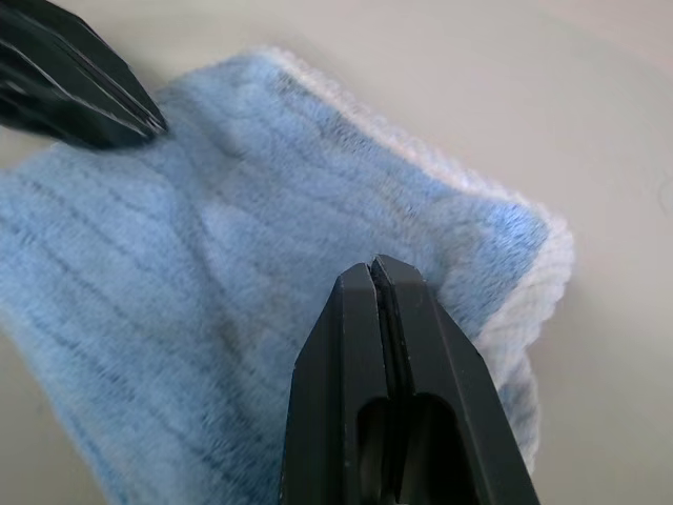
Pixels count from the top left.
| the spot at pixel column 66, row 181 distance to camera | 109 millimeters |
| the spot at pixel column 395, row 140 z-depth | 123 millimeters |
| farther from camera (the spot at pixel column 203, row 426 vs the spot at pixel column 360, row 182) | the spot at pixel column 360, row 182 |
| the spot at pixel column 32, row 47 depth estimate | 107 millimeters |
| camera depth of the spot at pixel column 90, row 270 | 94 millimeters |
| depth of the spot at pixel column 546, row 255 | 92 millimeters |
